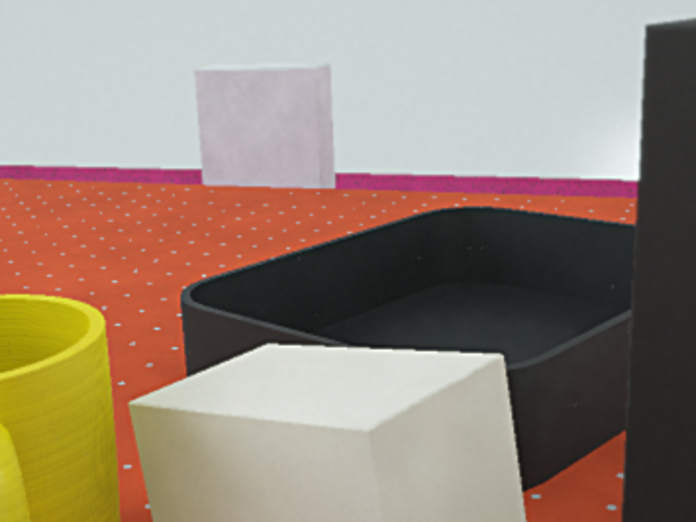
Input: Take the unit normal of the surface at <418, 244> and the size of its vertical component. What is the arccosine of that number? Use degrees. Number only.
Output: 90
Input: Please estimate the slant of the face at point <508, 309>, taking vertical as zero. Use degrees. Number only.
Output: 90
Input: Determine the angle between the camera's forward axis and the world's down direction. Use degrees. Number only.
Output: 75
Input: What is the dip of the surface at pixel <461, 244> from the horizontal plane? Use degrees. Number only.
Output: 90
